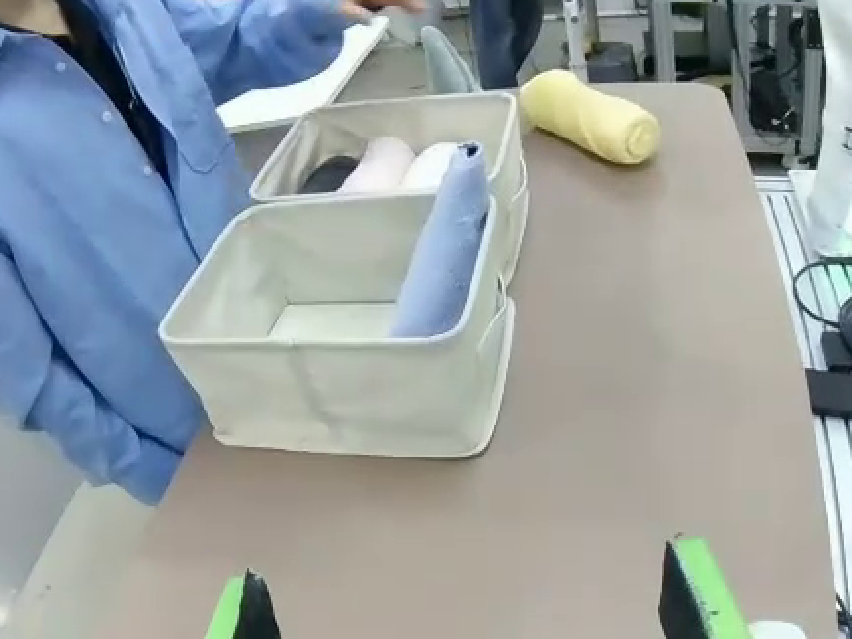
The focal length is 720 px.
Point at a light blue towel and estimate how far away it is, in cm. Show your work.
Pixel: (443, 262)
Opposite edges: (421, 236), (477, 255)
Size in pixels = sqrt((477 - 421)**2 + (255 - 236)**2) = 59 px
Real size ~ 5.4 cm
Depth = focal length * real size / size in pixels = 720 * 5.4 / 59 = 65.9 cm
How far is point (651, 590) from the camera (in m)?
0.50
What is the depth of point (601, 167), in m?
0.91
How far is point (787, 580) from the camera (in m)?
0.47
